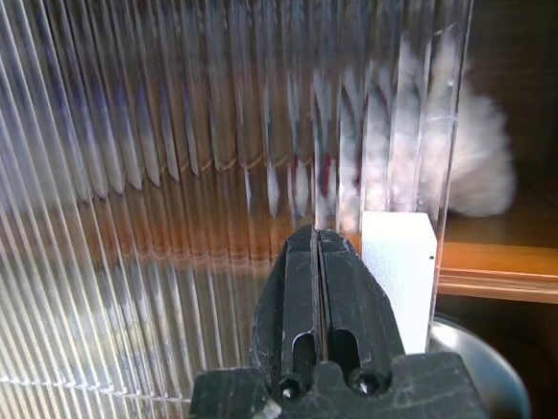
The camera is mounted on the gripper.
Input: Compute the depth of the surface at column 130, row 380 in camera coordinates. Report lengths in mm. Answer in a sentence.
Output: That's 206 millimetres.
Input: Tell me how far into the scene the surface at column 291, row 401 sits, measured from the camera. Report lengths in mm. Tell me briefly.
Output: 60 millimetres from the camera.
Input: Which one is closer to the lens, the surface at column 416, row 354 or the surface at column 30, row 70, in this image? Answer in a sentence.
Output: The surface at column 416, row 354 is closest.
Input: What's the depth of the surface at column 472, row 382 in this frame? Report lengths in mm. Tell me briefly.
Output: Depth: 63 millimetres.
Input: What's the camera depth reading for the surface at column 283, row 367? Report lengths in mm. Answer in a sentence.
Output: The depth is 67 millimetres.
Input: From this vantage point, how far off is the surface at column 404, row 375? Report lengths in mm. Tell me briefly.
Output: Around 62 millimetres.
